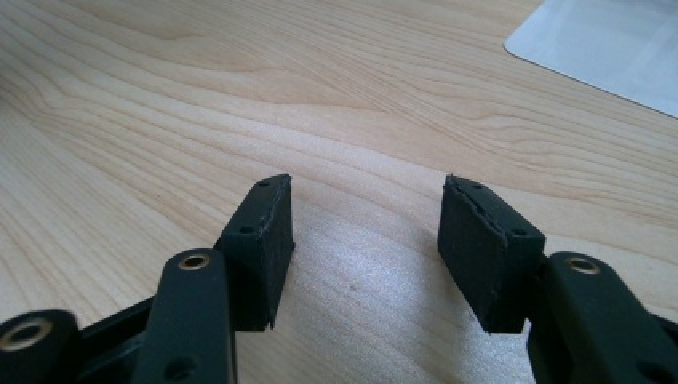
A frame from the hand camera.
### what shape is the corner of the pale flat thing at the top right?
The corner is rounded.

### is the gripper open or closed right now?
Open, nothing between the fingers

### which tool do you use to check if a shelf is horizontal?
A spirit level

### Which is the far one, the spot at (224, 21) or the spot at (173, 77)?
the spot at (224, 21)

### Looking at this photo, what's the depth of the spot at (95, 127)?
about 13.8 cm

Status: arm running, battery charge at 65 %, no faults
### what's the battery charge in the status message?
The battery charge is at 65 %.

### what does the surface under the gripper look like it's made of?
It looks like light wood, or a wood-grain laminate.

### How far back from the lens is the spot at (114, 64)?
about 16.3 cm

